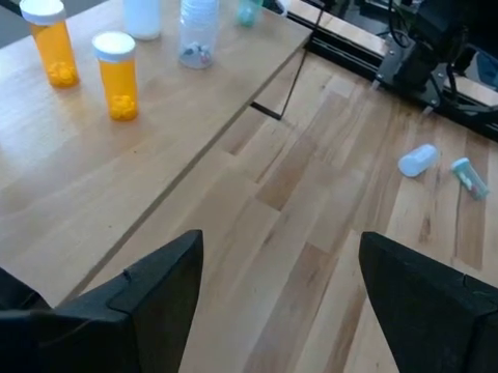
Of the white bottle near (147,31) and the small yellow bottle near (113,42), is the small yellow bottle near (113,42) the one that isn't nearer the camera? No
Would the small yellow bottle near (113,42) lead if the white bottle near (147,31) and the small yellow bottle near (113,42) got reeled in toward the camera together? Yes
